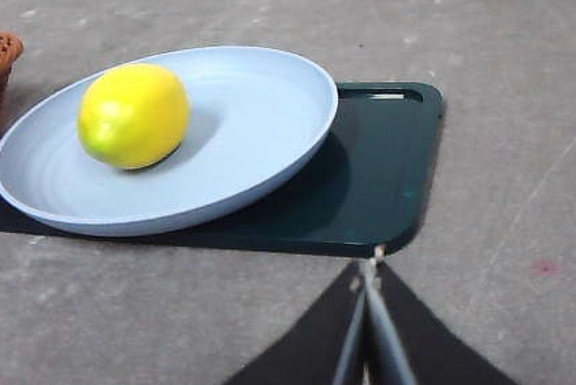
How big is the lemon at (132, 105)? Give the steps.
Physical span ≈ 6.3 cm
Edges: (132, 63), (132, 170)
Span in the image = 170 - 63 = 107 px
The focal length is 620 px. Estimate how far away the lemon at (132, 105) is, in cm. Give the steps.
Distance from the camera = focal length × physical span / span in the image = 620 × 6.3 / 107 = 36.5 cm
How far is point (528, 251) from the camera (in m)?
0.294
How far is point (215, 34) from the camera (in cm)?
54.7
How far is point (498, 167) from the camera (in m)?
0.350
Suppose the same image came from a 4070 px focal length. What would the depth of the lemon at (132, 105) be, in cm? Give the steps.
Distance from the camera = focal length × physical span / span in the image = 4070 × 6.3 / 107 = 239.6 cm
